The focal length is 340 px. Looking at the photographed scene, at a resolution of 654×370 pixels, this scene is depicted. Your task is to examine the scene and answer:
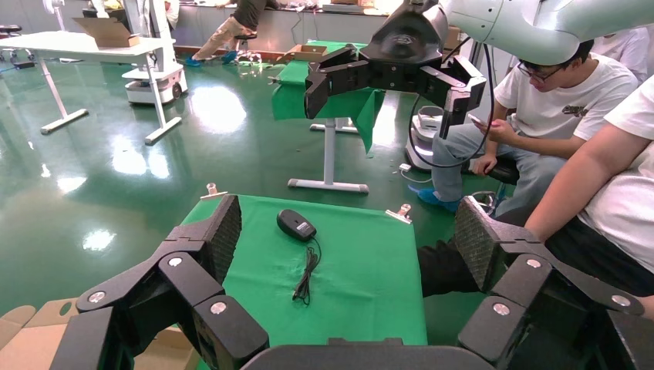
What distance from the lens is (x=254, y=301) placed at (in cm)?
68.8

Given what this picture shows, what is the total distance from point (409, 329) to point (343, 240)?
273 mm

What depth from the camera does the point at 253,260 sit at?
2.560ft

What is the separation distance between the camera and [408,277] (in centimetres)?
76.4

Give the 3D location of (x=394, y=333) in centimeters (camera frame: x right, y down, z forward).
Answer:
(12.8, 27.8, 64.3)

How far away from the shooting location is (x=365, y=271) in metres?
0.77

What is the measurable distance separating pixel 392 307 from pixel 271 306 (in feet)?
0.82

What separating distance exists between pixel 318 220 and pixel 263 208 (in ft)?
0.52

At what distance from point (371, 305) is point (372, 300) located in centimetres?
1.5

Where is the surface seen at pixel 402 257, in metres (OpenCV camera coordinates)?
(0.181, 0.165, 0.815)

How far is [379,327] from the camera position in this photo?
65.1cm

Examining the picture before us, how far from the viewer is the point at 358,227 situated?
895mm

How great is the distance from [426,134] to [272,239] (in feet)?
7.06

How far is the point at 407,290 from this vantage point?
28.76 inches

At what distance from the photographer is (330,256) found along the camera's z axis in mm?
805

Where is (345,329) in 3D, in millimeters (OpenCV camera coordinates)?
(33, 270, 644)

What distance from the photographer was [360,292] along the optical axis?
720 mm

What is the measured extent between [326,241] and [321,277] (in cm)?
11.5
